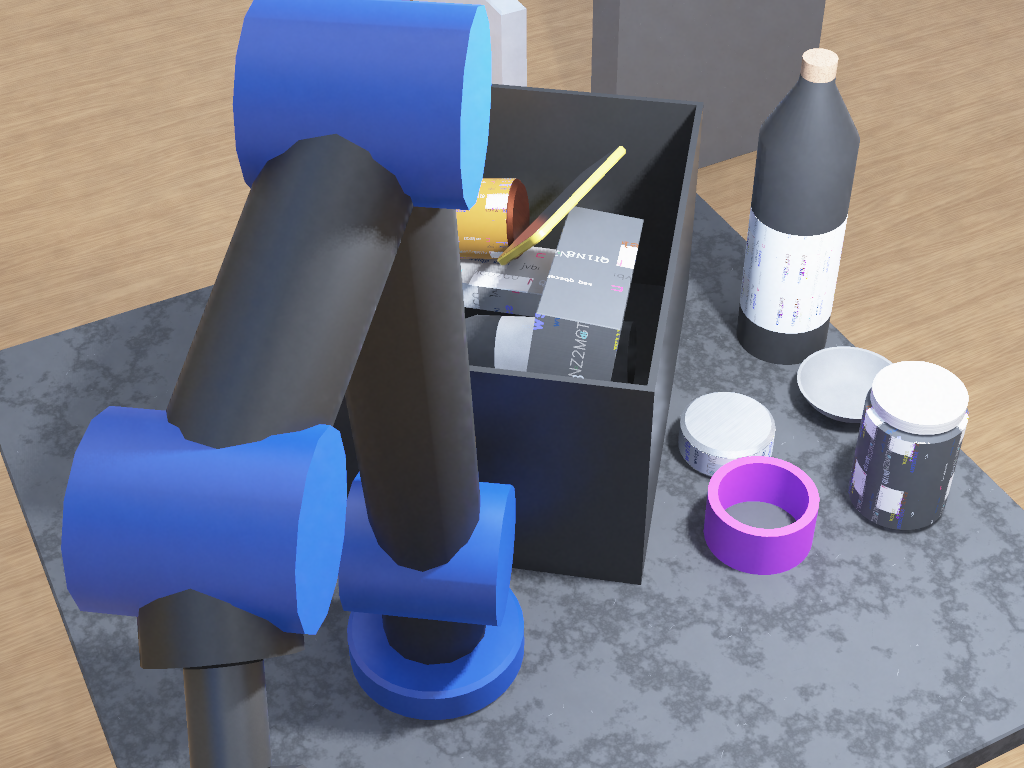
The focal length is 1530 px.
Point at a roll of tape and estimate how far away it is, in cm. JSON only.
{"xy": [769, 489], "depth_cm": 133.0}
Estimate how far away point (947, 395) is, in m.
1.250
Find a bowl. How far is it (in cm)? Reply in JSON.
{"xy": [839, 380], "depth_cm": 145.1}
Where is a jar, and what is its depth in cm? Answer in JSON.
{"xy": [908, 445], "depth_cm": 124.2}
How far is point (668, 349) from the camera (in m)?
1.277
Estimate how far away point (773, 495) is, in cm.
133.3
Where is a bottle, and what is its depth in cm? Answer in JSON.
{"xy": [798, 217], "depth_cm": 135.7}
